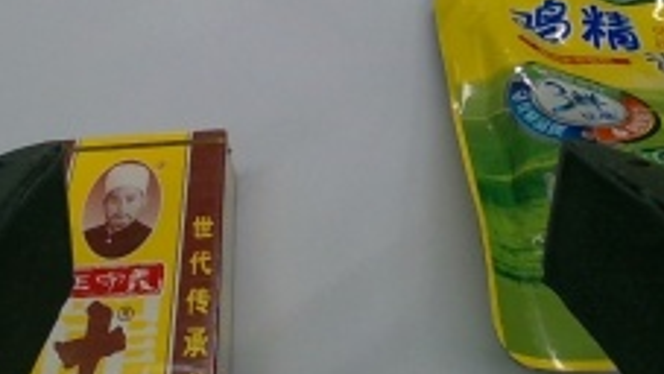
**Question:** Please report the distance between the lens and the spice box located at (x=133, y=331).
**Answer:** The photo places the spice box located at (x=133, y=331) at a depth of 15.3 centimetres.

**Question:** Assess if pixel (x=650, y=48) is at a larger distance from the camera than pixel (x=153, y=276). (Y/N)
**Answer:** Y

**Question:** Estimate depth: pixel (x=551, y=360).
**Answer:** Pixel (x=551, y=360) sits 15.0 centimetres from the camera.

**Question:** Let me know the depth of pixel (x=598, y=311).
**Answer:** From the lens, pixel (x=598, y=311) is about 9.2 centimetres away.

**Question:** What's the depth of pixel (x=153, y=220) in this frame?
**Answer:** In this image, the depth of pixel (x=153, y=220) is roughly 17.2 centimetres.

